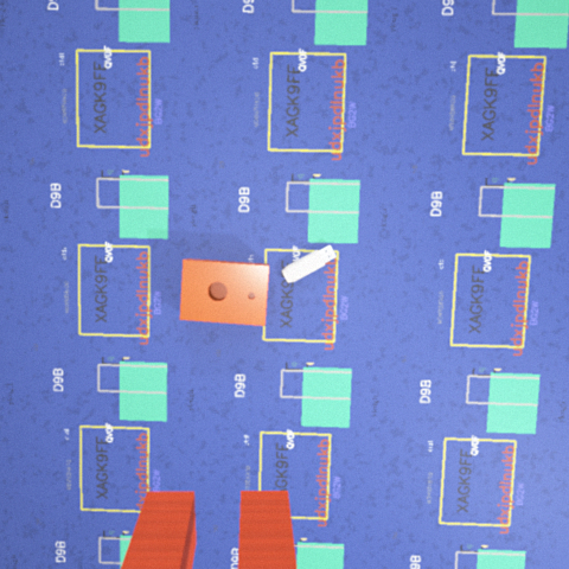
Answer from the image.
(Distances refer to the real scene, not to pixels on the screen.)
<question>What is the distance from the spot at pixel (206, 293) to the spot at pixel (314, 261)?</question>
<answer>9.9 cm.</answer>
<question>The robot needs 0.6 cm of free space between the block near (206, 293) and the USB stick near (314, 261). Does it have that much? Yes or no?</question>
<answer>Yes.</answer>
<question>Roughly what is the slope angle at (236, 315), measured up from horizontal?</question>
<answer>0 degrees.</answer>
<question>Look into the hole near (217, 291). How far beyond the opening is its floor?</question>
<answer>2.0 cm.</answer>
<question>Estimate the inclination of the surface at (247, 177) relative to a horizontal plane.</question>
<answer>0 degrees.</answer>
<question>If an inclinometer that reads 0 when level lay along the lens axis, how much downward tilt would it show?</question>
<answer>84 degrees.</answer>
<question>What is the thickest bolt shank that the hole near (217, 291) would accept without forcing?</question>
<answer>1.7 cm.</answer>
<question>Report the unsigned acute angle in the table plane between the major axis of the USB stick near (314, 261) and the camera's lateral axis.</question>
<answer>29 degrees.</answer>
